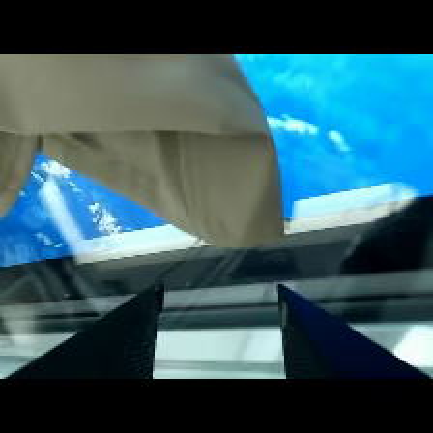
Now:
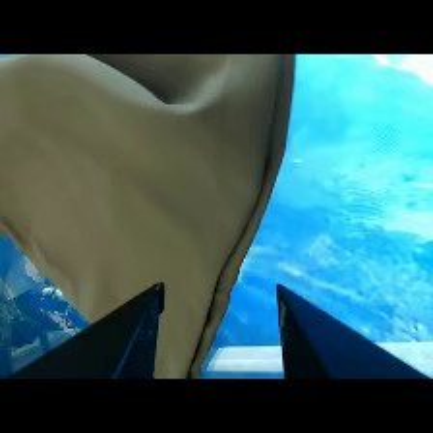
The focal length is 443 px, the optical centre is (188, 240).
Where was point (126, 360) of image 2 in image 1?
on the gripper
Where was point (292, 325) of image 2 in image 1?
on the gripper
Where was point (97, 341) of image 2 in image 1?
on the gripper
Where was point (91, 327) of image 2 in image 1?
on the gripper
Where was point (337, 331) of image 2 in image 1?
on the gripper
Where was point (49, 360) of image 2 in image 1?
on the gripper
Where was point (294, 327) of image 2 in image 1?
on the gripper
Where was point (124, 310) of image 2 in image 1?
on the gripper
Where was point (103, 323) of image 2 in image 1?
on the gripper
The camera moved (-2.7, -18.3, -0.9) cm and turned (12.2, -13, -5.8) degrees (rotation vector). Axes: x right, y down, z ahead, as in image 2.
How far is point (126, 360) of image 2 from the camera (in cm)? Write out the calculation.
In image 1: it moves with the camera, so can't triangulate
Estimated depth ≈ 12.2 cm
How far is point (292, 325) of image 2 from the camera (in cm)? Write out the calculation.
In image 1: it moves with the camera, so can't triangulate
Estimated depth ≈ 14.1 cm
